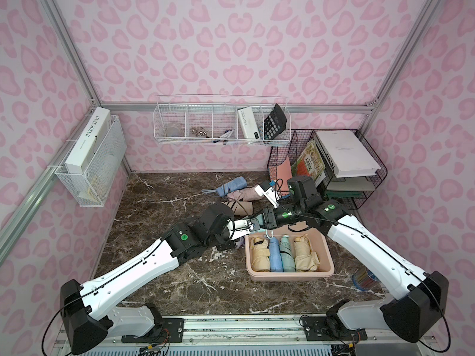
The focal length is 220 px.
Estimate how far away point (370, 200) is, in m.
1.04
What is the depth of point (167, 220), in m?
1.04
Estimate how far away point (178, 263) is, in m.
0.49
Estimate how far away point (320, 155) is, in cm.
99.0
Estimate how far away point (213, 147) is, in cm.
116.1
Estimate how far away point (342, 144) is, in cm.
99.7
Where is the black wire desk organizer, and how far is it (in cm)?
(352, 192), 99.2 cm
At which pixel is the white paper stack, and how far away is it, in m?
(348, 157), 0.943 m
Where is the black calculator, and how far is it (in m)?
(274, 124), 0.936 m
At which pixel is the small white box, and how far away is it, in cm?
(248, 119), 92.9 cm
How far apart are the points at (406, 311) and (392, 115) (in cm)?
80.9
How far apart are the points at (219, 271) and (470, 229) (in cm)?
79.0
